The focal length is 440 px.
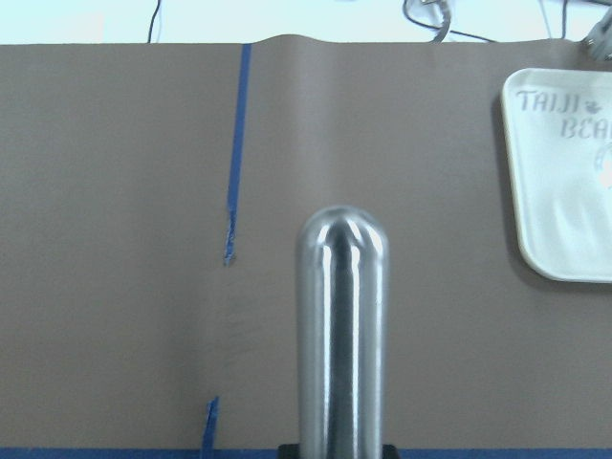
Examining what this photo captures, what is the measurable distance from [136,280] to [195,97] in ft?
0.65

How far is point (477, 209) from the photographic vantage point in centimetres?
40.4

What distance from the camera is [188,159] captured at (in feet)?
1.40

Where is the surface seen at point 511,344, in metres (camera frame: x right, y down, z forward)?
(0.164, 0.090, 0.357)

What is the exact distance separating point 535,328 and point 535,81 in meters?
0.26

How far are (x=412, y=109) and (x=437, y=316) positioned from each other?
21.0 cm

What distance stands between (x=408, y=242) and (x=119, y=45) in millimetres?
375

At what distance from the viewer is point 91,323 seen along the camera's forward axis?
0.36 m

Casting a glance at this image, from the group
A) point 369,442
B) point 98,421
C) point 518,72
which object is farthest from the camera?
point 518,72

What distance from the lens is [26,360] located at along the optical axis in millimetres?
353

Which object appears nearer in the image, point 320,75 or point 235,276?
point 235,276

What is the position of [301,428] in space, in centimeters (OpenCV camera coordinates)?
(-0.1, 5.0, 11.3)

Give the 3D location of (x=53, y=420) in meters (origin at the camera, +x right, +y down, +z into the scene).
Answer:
(-0.192, 0.143, 0.335)

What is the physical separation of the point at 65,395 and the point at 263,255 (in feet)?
0.62

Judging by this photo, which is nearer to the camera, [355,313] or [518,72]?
[355,313]

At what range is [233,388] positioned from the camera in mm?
344

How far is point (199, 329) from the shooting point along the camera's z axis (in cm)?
36.2

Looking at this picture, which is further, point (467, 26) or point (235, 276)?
point (467, 26)

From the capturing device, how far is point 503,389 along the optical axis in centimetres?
34.3

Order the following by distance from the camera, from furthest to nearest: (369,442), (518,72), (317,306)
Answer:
1. (518,72)
2. (369,442)
3. (317,306)

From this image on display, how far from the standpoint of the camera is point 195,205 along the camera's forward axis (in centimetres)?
40.8

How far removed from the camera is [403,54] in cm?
47.7

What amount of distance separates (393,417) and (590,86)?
386mm
